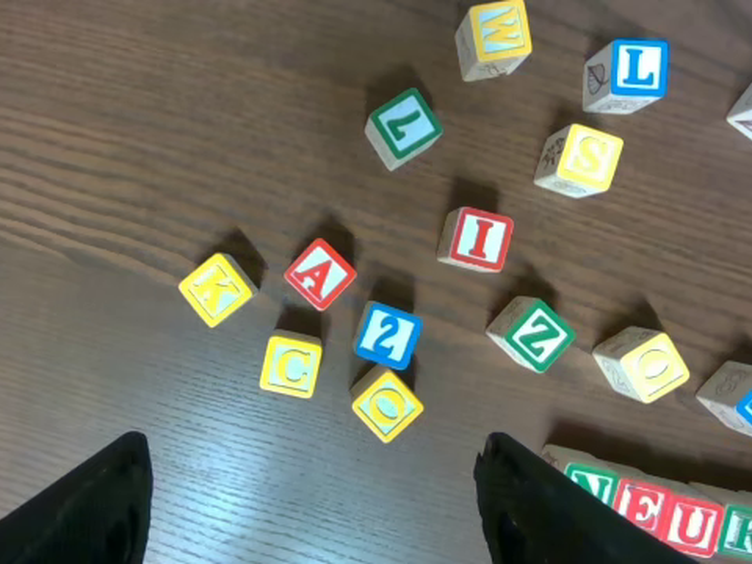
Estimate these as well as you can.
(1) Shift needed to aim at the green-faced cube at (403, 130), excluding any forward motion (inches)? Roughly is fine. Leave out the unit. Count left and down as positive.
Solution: -2, -1
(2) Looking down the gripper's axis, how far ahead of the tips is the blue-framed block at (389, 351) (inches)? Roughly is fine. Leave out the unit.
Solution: 6
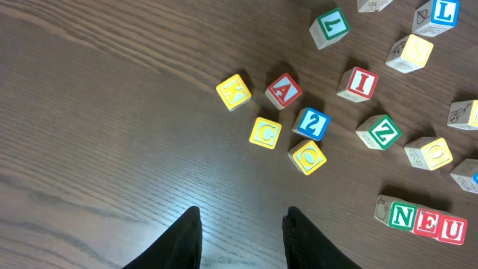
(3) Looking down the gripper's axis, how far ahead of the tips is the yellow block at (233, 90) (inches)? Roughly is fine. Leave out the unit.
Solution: 8
